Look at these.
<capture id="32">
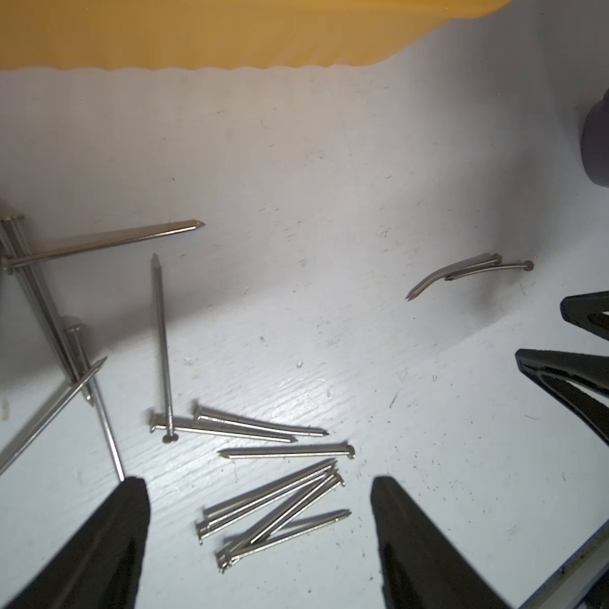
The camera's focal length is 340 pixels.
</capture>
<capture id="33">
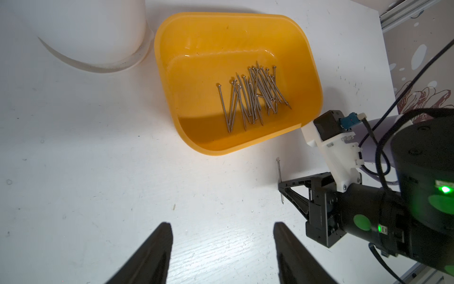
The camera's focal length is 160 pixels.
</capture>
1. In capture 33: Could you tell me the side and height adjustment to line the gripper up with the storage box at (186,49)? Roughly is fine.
Left by 6 cm, up by 9 cm.
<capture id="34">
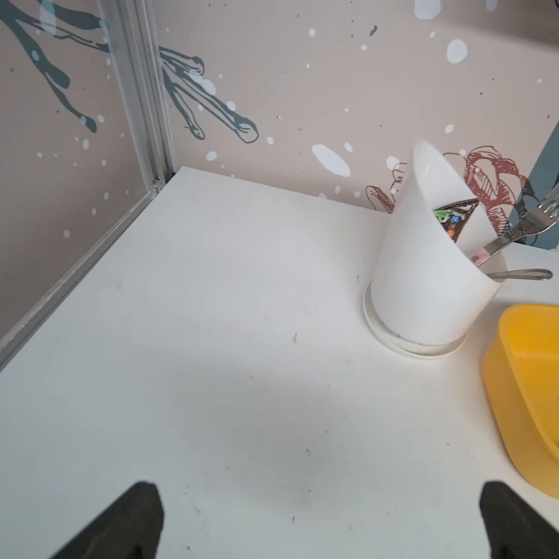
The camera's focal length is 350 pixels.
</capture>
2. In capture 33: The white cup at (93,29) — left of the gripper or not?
Yes.
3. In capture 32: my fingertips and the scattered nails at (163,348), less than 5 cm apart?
No.
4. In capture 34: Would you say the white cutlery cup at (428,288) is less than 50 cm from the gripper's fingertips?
Yes.
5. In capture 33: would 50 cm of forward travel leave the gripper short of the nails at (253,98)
No.
